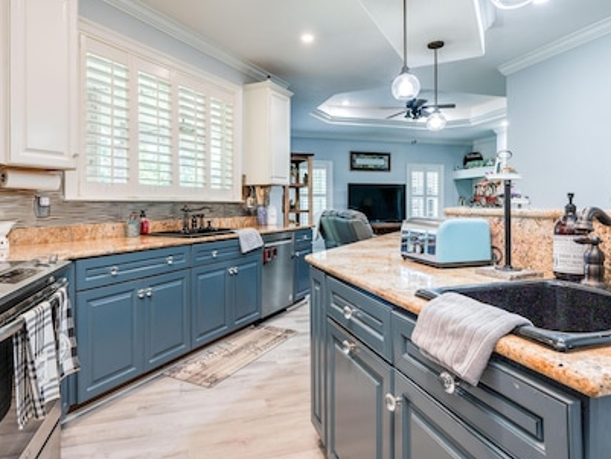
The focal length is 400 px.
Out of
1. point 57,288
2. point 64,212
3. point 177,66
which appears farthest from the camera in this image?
point 177,66

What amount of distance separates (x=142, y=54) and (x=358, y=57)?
87.6 inches

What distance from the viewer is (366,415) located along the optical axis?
1419mm

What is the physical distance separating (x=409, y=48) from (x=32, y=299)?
3554 mm

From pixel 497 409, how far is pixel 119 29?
11.1 ft

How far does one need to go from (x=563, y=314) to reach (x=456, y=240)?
0.47 m

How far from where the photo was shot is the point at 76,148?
253 cm

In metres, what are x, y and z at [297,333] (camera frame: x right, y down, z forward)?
(-0.08, 0.93, 3.74)

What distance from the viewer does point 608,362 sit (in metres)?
0.69

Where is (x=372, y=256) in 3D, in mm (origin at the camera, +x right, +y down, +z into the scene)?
(335, 131, 2042)

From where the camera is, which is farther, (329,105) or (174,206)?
(329,105)

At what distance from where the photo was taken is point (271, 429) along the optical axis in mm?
2216

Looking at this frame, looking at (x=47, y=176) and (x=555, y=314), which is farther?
(x=47, y=176)

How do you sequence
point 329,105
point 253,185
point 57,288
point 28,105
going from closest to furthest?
1. point 57,288
2. point 28,105
3. point 253,185
4. point 329,105

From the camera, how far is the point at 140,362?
8.46 ft

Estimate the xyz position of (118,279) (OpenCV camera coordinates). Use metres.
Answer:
(-1.11, 0.29, 2.38)

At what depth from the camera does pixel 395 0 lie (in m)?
2.73

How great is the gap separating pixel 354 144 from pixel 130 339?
676 cm

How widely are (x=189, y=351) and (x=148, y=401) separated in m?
0.58

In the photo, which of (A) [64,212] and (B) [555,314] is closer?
(B) [555,314]

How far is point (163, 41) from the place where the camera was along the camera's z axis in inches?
132

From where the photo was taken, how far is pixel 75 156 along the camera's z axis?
8.05 ft

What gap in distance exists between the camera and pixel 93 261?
87.9 inches
